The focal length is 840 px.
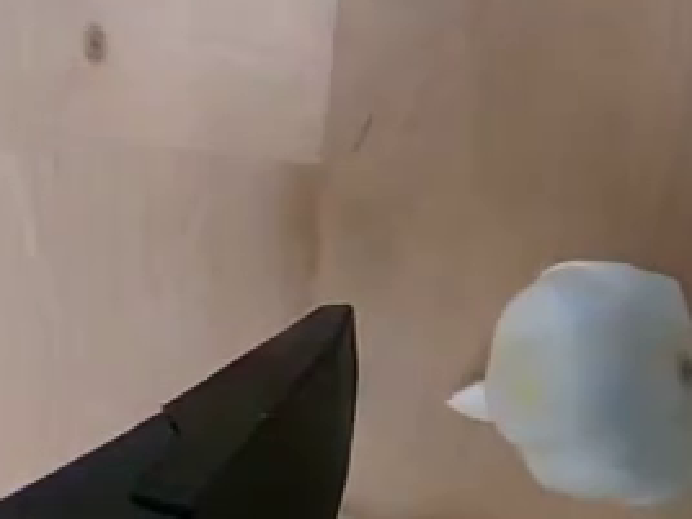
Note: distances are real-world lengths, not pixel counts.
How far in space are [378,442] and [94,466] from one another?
0.083 m

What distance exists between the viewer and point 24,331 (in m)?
0.150

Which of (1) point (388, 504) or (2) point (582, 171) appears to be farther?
(1) point (388, 504)

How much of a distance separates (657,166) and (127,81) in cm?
8.4

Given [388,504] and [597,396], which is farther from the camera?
[388,504]

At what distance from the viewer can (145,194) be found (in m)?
0.140

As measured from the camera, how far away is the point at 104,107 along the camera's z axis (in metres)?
0.137

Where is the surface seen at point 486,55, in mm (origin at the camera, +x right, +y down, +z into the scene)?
(22, -31, 125)

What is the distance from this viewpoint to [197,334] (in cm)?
14.6

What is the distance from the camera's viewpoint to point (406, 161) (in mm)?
132

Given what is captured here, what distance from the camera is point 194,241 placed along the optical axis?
0.462 feet

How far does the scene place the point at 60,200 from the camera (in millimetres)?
142

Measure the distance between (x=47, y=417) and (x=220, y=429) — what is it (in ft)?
0.297

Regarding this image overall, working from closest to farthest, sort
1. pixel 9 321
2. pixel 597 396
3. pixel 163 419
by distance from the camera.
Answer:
pixel 163 419 < pixel 597 396 < pixel 9 321

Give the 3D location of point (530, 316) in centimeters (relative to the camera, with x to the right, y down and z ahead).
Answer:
(2.5, 0.8, 11.1)

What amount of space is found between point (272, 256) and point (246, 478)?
2.83 inches

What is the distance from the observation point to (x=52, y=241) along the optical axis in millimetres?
145

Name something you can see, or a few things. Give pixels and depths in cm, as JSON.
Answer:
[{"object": "white bulb", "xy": [597, 380], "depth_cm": 10.6}]
